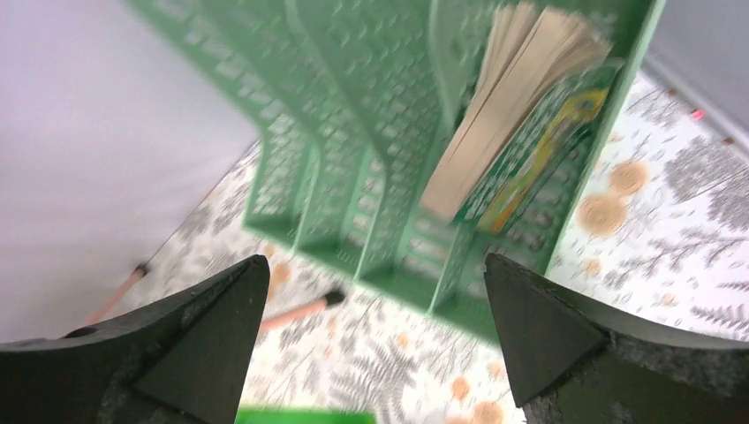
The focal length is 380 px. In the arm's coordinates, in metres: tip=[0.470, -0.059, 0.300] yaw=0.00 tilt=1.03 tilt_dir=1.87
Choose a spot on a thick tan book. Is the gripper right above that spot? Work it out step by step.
Thick tan book: at (544, 46)
Spot straight below the gripper: (497, 253)
Gap right in the image ≈ 0.061 m
Gap up in the image ≈ 0.112 m
Image right, in the arm's axes = (cos(yaw), sin(yaw)) = (cos(0.00), sin(0.00)) = (1.000, 0.000)
Image up, in the arm's axes = (-sin(yaw), cos(yaw)) = (0.000, 1.000)
Move = gap right * image right + gap up * image up = 0.061 * (1.000, 0.000) + 0.112 * (0.000, 1.000) = (0.061, 0.112) m
New position = tip + move = (0.470, -0.059) + (0.061, 0.112) = (0.531, 0.053) m
Distance to move = sqrt(0.061^2 + 0.112^2) = 0.128 m
Lined up (within 0.02 m)? 0.128 >= 0.02, so no
